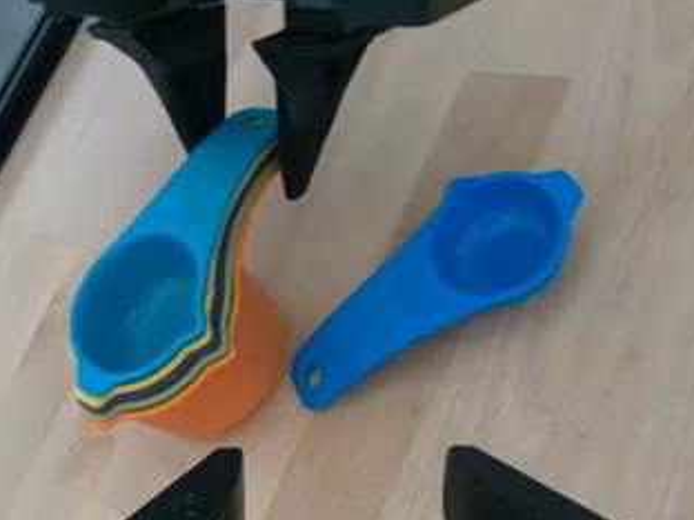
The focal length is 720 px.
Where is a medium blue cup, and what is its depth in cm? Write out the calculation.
Position in the image: (479, 258)
Opposite edges: (309, 336), (582, 190)
Size in pixels = √((582 - 309)² + (336 - 190)²) = 310 px
Physical size ≈ 11.8 cm
Distance from the camera = focal length × physical size / size in pixels = 720 × 11.8 / 310 = 27.4 cm
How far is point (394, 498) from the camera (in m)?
0.275
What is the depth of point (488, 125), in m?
0.313
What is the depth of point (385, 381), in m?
0.294
